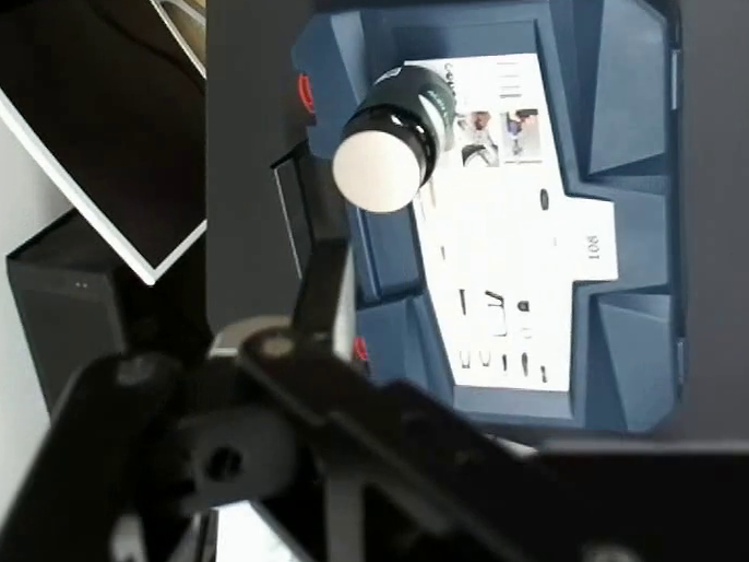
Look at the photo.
Is the breadth of the bottle smaller than 4cm? -> No
What is the distance between the camera and the bottle? Tell me briefly. -> 47.3cm, roughly.
